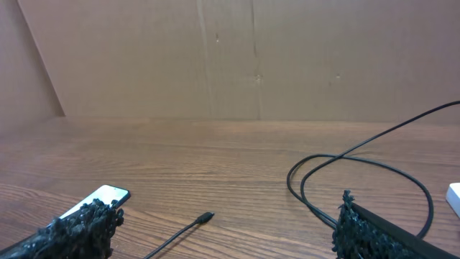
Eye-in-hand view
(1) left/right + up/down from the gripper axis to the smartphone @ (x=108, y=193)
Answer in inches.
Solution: Move the gripper 8.8 in to the left and 8.5 in down.
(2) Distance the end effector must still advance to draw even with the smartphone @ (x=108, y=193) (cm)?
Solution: Estimated 26.6 cm.
